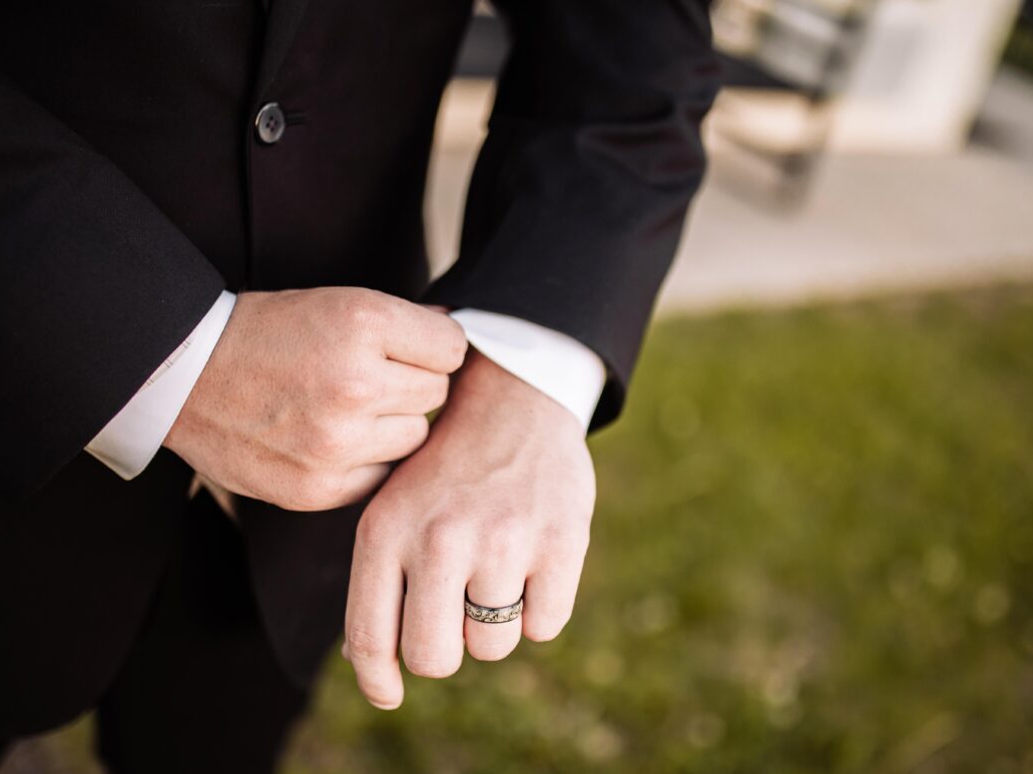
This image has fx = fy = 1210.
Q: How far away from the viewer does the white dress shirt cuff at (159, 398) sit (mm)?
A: About 441 mm
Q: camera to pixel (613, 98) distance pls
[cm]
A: About 52.0 cm
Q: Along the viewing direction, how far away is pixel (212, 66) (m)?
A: About 0.444 m
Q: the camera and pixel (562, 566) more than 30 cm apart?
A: Yes
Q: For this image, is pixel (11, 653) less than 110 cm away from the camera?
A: Yes
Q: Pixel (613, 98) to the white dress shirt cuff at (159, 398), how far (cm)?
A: About 23.1 cm
